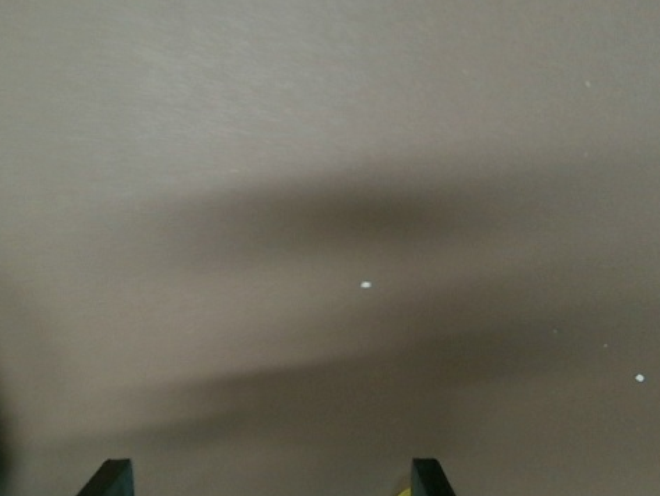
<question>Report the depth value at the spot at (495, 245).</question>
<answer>About 0.219m</answer>
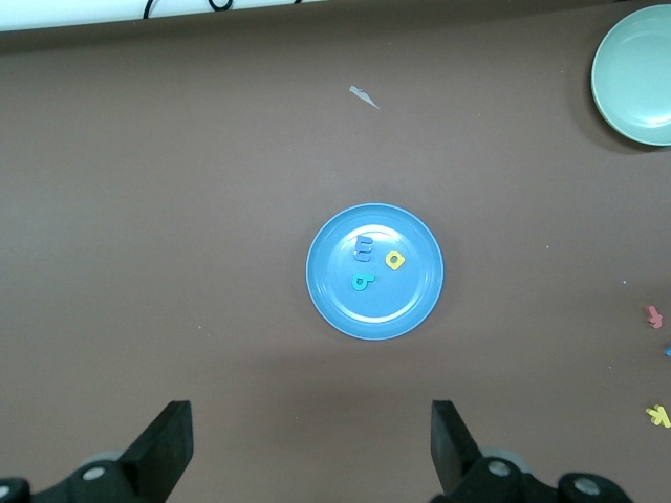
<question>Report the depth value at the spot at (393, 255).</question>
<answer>About 0.601m</answer>
